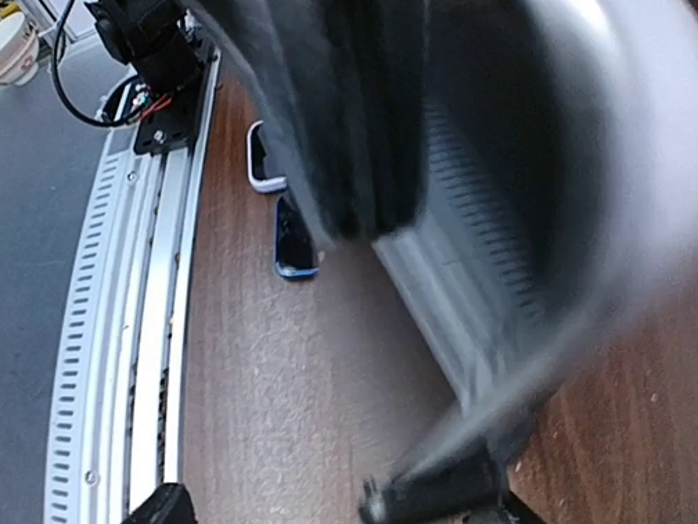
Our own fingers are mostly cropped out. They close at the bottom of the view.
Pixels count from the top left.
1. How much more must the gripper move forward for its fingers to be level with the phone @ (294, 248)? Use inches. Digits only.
10
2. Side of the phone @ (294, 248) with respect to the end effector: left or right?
left
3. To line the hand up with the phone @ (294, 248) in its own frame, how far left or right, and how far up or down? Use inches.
1 left; 2 down
